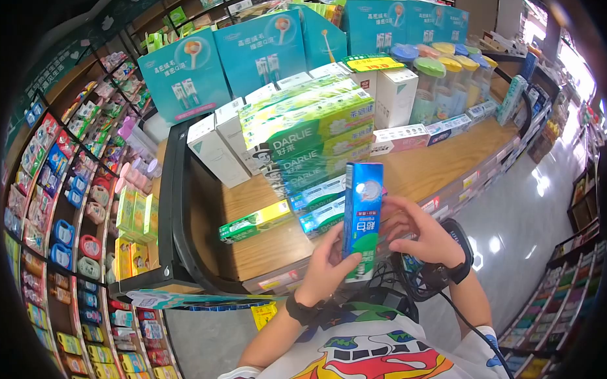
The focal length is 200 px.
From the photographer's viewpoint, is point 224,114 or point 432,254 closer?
point 432,254

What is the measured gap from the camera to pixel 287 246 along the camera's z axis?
444 mm

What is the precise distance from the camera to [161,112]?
434 millimetres

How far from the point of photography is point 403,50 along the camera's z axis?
381 millimetres

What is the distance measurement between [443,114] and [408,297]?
1.821 ft

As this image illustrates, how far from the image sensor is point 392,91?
0.384 m

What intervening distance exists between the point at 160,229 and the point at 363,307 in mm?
518

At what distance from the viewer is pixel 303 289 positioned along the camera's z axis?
30.5 cm

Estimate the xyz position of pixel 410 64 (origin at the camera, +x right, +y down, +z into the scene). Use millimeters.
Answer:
(285, -339, 409)

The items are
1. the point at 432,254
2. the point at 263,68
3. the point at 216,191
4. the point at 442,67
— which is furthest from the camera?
the point at 216,191

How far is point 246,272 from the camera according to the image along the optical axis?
1.418ft

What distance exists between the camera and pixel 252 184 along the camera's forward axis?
0.560m

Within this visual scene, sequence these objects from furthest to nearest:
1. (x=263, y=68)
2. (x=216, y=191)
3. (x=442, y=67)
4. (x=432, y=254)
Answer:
(x=216, y=191), (x=263, y=68), (x=442, y=67), (x=432, y=254)

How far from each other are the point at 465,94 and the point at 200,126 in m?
0.794

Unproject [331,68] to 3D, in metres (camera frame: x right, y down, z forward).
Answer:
(0.065, -0.288, 0.410)

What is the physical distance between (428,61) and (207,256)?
0.760 m

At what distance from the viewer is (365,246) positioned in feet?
0.985

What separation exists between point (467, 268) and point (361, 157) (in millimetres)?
333

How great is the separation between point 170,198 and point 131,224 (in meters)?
0.305

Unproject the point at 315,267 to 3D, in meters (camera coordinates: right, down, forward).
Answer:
(0.018, 0.124, 0.302)

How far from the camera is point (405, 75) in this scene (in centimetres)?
36.2

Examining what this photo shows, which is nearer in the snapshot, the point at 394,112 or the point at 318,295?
the point at 318,295

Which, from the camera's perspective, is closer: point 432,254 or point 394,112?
point 432,254
